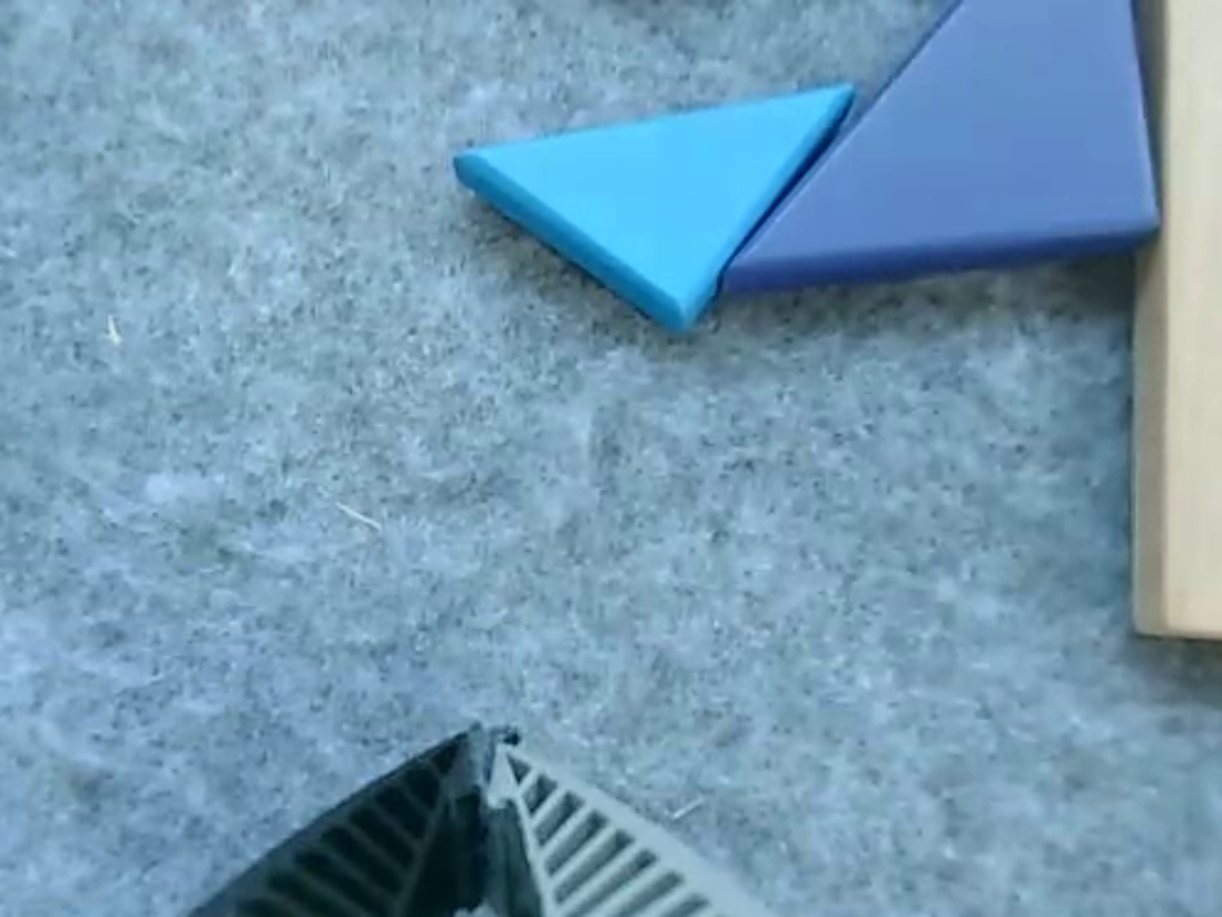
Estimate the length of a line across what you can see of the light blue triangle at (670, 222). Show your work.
True size ≈ 2.4 cm
Opposite edges: (652, 119), (688, 325)
Size in pixels = √((688 − 652)² + (325 − 119)²) = 209 px
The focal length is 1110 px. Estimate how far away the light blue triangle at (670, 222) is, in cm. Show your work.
Depth = focal length × true size / size in pixels = 1110 × 2.4 / 209 = 12.7 cm
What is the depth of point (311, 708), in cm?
13.6
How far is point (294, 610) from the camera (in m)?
0.137
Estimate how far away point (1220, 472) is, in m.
0.117
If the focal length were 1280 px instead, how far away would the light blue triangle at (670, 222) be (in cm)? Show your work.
Depth = focal length × true size / size in pixels = 1280 × 2.4 / 209 = 14.7 cm
